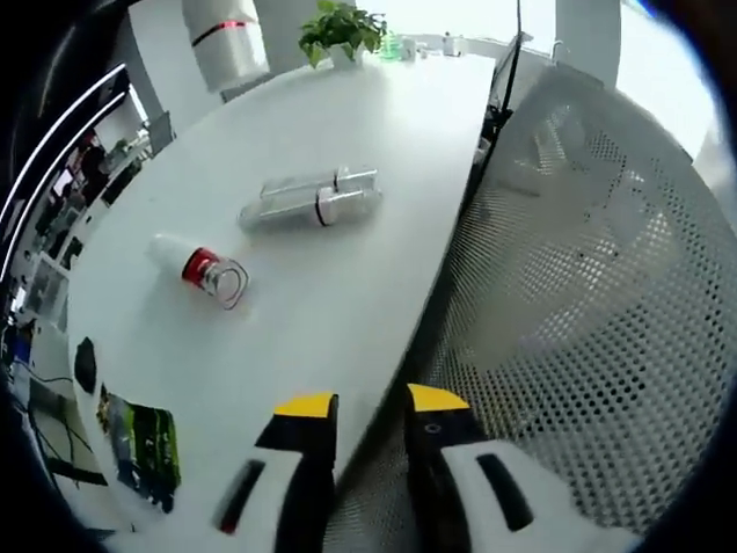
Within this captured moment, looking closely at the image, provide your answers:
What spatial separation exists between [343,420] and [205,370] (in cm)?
12.3

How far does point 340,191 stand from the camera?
0.672 feet

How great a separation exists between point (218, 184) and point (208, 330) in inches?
9.93

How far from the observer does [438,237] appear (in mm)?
199

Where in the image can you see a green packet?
(146, 444)

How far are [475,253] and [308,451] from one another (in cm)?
17.6

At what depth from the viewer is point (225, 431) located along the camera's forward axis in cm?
13.2

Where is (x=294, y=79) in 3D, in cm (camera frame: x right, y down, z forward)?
(-32.6, -86.3, 77.7)

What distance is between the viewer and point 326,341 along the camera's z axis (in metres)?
0.164

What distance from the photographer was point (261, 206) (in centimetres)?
21.0

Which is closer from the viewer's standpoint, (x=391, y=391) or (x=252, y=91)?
(x=391, y=391)

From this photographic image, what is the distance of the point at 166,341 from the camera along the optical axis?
7.00 inches

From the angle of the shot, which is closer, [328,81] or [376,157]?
[376,157]

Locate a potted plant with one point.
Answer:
(341,23)

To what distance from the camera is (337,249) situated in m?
0.205

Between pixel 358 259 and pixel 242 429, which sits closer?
pixel 242 429

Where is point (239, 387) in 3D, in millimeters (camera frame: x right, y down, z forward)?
(-97, 83, 151)

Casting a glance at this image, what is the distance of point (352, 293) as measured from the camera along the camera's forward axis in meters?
0.182

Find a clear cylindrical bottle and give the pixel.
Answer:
(309, 201)

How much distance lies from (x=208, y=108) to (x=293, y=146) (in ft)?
9.551
